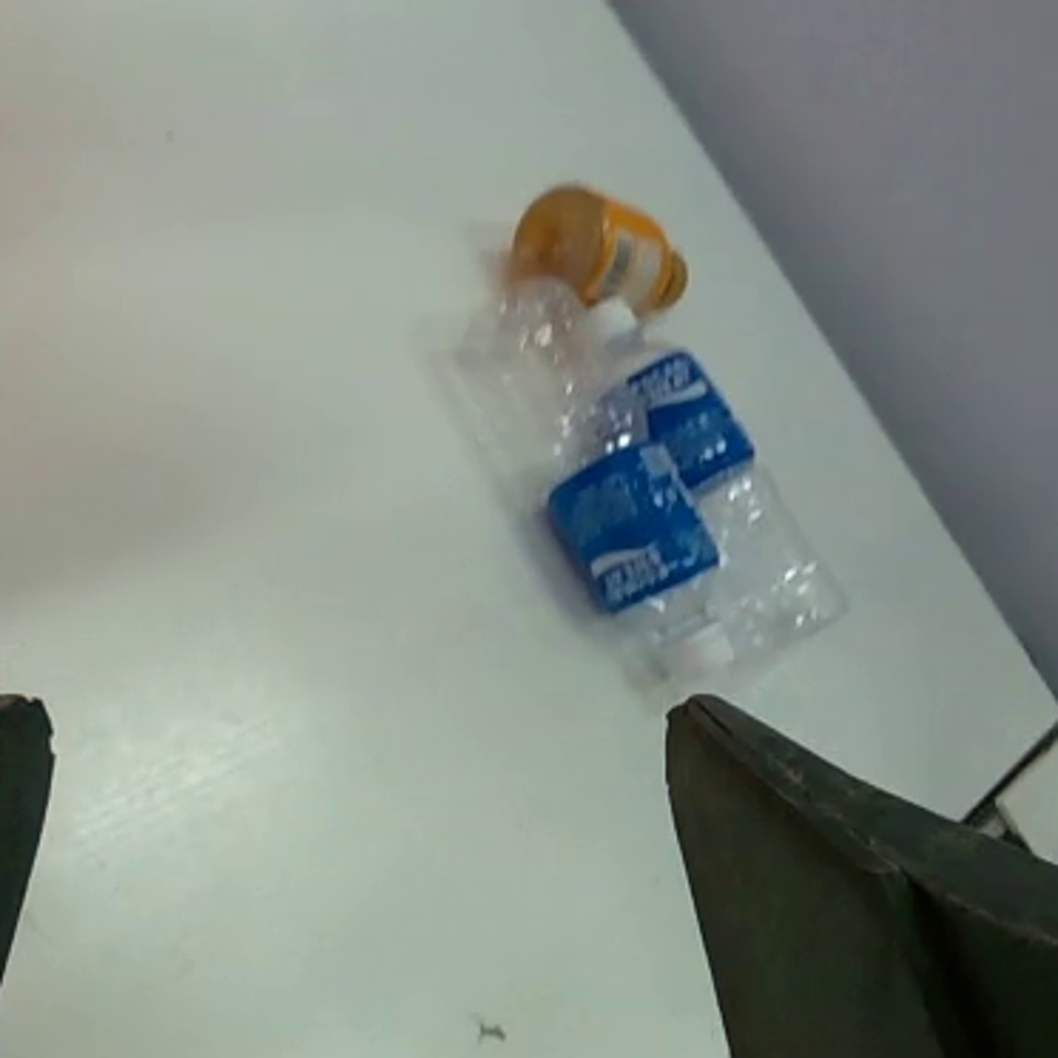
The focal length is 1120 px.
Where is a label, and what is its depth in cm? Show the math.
Pixel: (624, 516)
Edge pixels: (597, 459), (660, 590)
Size in pixels = sqrt((660 - 597)^2 + (590 - 459)^2) = 145 px
Actual size ≈ 6.8 cm
Depth = focal length * actual size / size in pixels = 1120 * 6.8 / 145 = 52.5 cm
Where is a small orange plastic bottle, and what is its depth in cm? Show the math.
Pixel: (578, 237)
Edge pixels: (585, 302), (620, 202)
Size in pixels = sqrt((620 - 585)^2 + (302 - 202)^2) = 106 px
Actual size ≈ 5.9 cm
Depth = focal length * actual size / size in pixels = 1120 * 5.9 / 106 = 62.3 cm
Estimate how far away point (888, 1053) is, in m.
0.08
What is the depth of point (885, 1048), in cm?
8.1
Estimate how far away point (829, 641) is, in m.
0.65
